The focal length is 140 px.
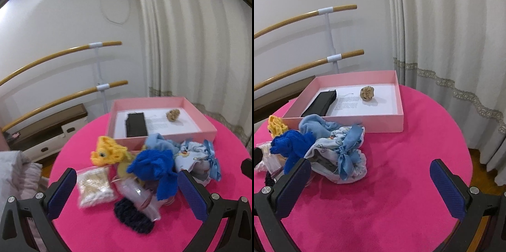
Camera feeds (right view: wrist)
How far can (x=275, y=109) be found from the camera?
1.14 metres

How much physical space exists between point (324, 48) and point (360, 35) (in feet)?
1.46

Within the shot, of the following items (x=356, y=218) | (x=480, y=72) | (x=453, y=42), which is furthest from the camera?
(x=453, y=42)

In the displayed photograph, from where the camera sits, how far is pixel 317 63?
1091 mm

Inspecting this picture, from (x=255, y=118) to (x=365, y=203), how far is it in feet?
5.07

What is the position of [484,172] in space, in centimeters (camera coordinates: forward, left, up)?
(90.8, -88.0, -40.2)

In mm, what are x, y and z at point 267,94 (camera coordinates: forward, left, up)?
(1218, 1278, 352)

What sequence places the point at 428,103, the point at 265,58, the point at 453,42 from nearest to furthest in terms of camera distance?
the point at 428,103
the point at 453,42
the point at 265,58

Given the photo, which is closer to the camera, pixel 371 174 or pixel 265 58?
pixel 371 174

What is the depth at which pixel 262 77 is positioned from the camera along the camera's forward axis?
1117 mm

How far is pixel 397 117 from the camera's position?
27.9cm

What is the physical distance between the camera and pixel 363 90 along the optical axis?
0.37 m

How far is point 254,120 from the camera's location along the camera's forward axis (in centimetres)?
105.5

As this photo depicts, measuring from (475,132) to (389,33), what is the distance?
1.50m

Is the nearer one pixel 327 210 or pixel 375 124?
pixel 327 210

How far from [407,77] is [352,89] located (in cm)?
118.3

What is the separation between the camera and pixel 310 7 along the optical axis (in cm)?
92.8

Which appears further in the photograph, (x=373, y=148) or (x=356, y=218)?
(x=373, y=148)

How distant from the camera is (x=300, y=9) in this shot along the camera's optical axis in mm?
888

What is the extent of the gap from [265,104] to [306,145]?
1354 mm

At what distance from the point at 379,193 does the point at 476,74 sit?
1002 millimetres

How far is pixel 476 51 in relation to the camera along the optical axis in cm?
67.3

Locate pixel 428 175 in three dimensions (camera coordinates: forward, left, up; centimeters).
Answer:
(22.0, -8.2, -8.3)
